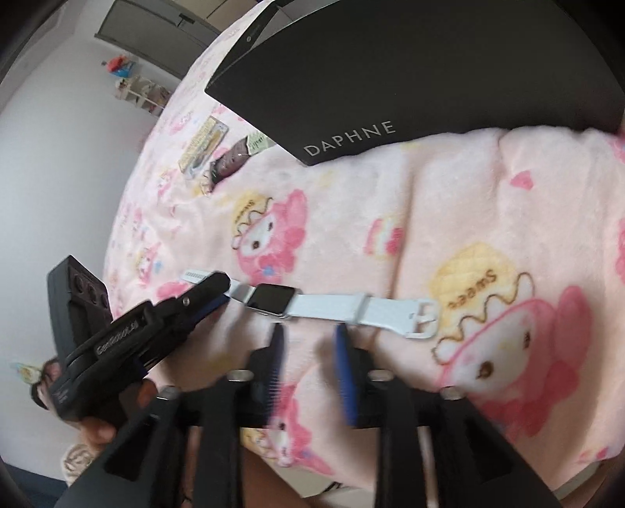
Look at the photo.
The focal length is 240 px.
closest between pixel (263,431) and pixel (357,412):
pixel (357,412)
distance from camera to pixel (461,363):
79mm
pixel (189,187) z-depth:
309mm
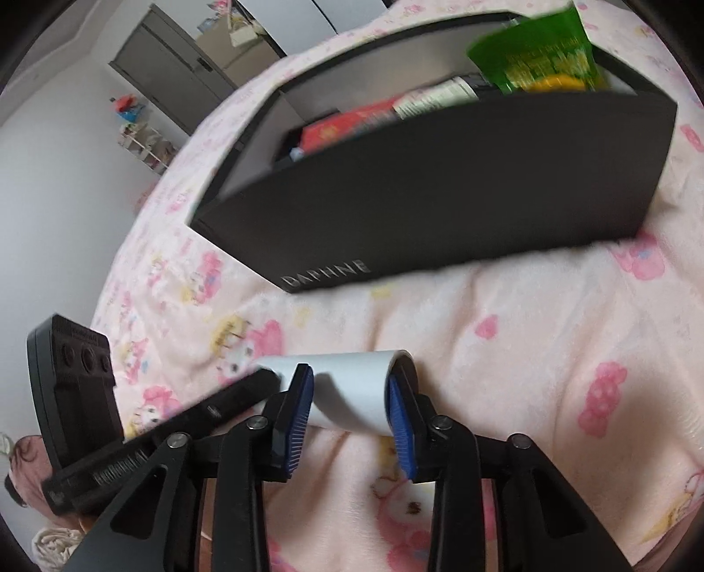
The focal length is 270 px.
closest between pixel (345,371) and pixel (443,295):
pixel (345,371)
distance from camera to pixel (493,170):
97mm
pixel (330,335) z-depth:
177mm
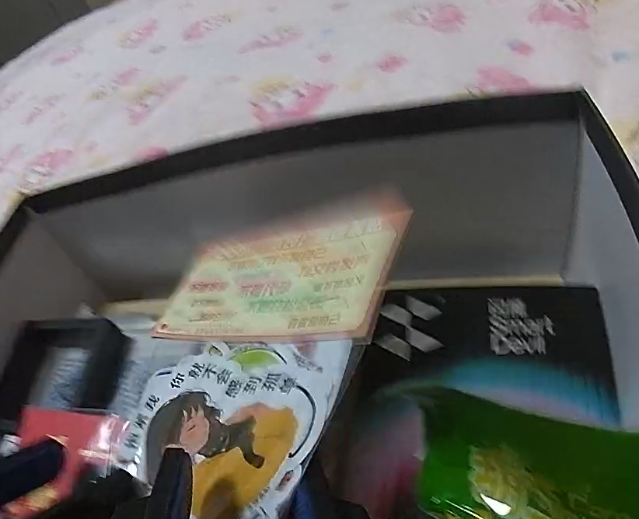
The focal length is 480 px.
closest between pixel (535,41) and pixel (445,475):
pixel (445,475)
distance from camera to pixel (46,515):
101mm
pixel (525,171) z-depth:
192mm
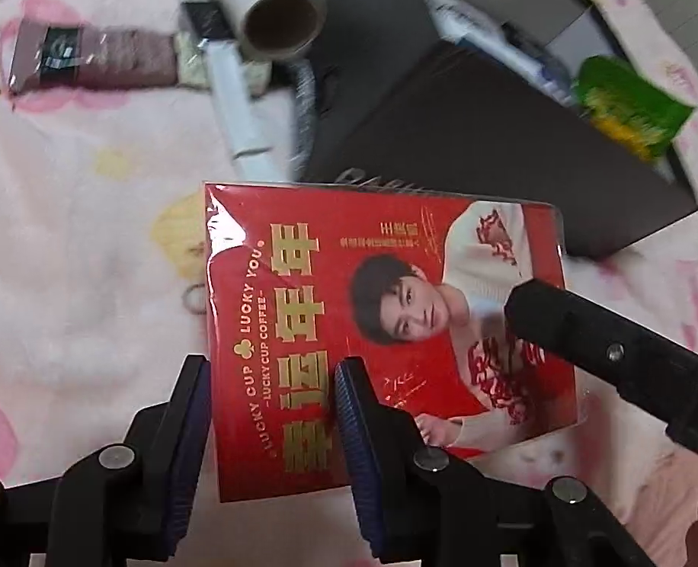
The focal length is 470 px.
closest between pixel (382,552) and pixel (65,323):
pixel (382,552)
distance from camera to pixel (264,353):
122mm
pixel (192,42) z-depth:
198mm
